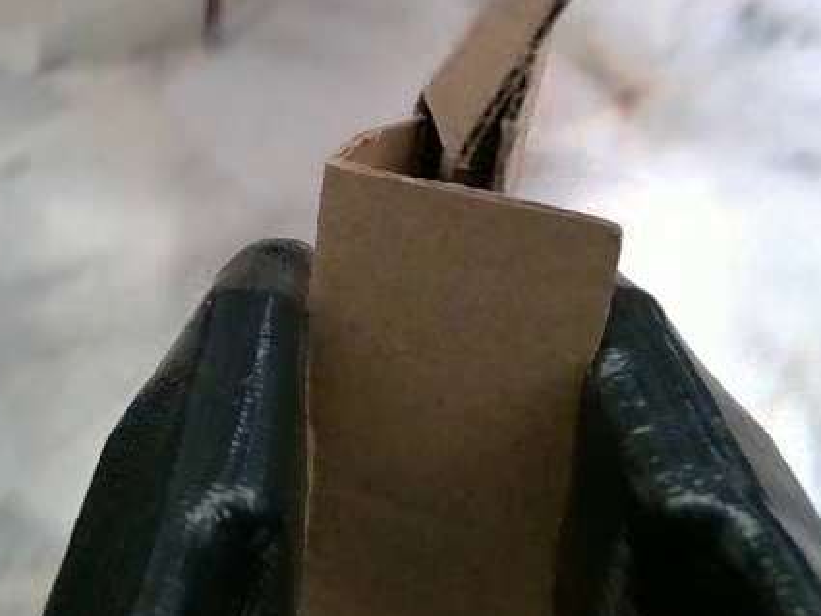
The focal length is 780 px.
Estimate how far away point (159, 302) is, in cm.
83.6
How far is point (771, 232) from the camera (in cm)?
85.0
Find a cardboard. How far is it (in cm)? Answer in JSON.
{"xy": [458, 294], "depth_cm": 7.1}
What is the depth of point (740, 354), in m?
0.78
